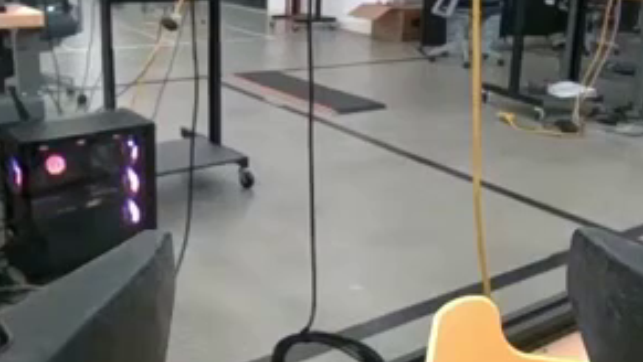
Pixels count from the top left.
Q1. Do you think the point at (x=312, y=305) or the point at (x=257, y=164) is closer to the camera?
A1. the point at (x=312, y=305)

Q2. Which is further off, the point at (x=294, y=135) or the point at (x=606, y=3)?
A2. the point at (x=606, y=3)

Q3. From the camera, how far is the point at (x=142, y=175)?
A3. 2.11 m

